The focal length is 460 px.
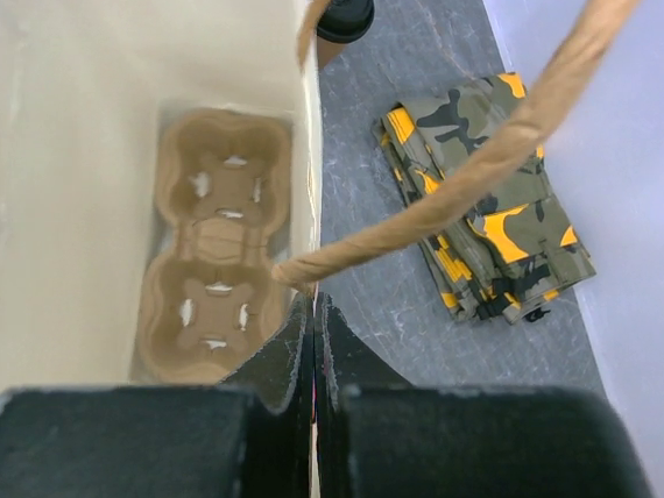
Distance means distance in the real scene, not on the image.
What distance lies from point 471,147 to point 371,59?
165mm

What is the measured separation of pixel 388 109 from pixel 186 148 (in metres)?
0.292

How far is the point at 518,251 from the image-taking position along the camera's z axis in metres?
0.541

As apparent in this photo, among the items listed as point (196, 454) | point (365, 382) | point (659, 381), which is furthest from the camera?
point (659, 381)

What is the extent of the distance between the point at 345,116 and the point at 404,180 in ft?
0.334

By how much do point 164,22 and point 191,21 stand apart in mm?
15

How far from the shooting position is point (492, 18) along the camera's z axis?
68.6 cm

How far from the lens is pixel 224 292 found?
35.2 cm

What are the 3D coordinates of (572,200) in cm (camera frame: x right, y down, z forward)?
(33.4, -6.7, 63.4)

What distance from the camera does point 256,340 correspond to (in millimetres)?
352

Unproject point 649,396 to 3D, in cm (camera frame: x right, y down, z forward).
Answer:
(40.6, 18.8, 58.9)

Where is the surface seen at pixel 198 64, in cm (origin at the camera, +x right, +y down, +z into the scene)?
(-8.7, -12.1, 29.3)

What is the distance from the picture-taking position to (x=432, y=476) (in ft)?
0.100

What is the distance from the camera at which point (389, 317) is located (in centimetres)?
49.9

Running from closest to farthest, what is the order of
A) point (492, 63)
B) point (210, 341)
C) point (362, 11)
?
point (210, 341) < point (362, 11) < point (492, 63)

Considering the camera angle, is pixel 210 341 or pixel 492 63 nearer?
pixel 210 341

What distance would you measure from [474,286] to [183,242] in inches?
13.08

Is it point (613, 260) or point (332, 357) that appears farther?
point (613, 260)

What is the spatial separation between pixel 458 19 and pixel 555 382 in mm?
518

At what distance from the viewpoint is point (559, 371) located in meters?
0.596

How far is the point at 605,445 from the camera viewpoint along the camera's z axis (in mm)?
32

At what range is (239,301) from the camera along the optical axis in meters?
0.354

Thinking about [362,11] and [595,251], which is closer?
[362,11]
